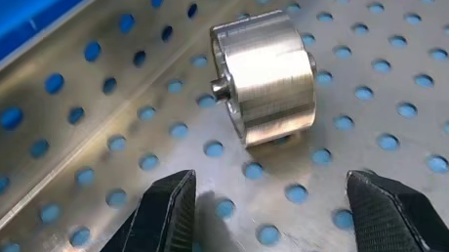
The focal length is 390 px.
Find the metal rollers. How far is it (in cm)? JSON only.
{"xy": [265, 78], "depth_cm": 10.1}
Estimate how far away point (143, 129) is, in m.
0.129
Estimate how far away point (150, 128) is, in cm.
12.8
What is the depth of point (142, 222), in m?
0.078
